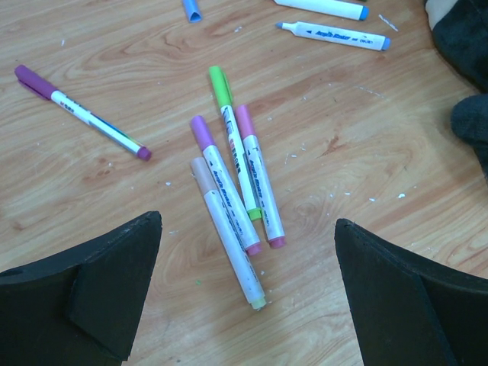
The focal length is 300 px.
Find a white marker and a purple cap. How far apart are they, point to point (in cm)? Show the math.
White marker: at (377, 42), depth ≈ 28.5 cm
Purple cap: at (29, 79), depth ≈ 25.1 cm
Gap in the image plane ≈ 31.5 cm
Depth gap = 28.5 − 25.1 = 3.4 cm
Distance = √(gap in the image plane² + depth gap²) = √(31.5² + 3.4²) = 31.7 cm
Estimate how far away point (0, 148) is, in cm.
24.2
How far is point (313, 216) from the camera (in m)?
0.240
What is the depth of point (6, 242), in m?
0.221
